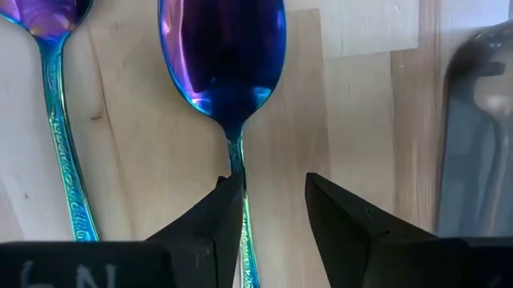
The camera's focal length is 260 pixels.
Q1. Find the offset of the iridescent blue-purple spoon near (50, 18) from the fingertip point, expressed in the gripper frame. Report lengths in metres.
A1. Left by 0.076 m / up by 0.063 m / back by 0.005 m

Q2. Tell the distance of the fingers tips to the thin teal handle near (50, 45). Report lengths in metres.
A2. 0.096 m

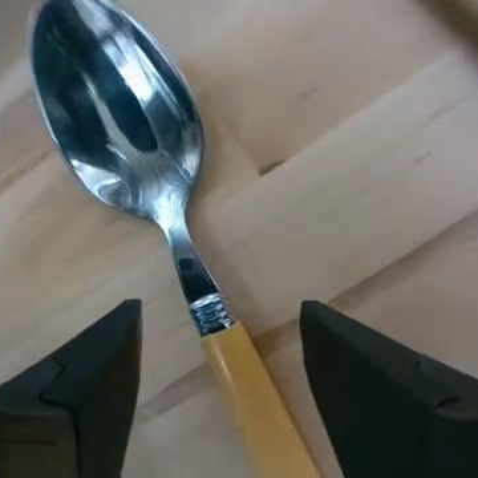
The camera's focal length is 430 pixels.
Q3. Find the offset of the spoon near (121, 117) from the fingertip point, expressed in the gripper frame. Report lengths in metres.
A3. Left by 0.027 m / up by 0.047 m / forward by 0.024 m

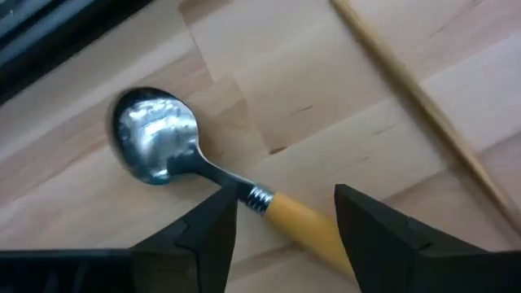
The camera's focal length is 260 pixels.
Q4. Find the offset of the spoon near (152, 127) from the fingertip point, expressed in the gripper frame. Report lengths in metres.
A4. Left by 0.059 m / up by 0.025 m / forward by 0.016 m

